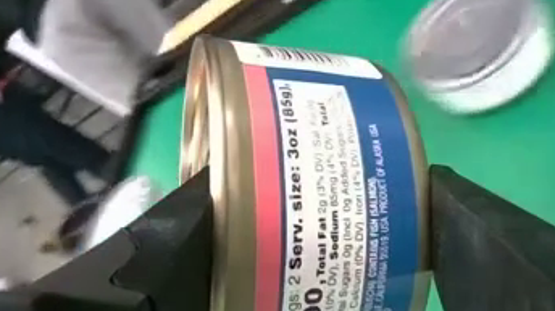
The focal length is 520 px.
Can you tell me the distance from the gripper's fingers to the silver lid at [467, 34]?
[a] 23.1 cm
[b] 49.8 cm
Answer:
[a] 23.1 cm
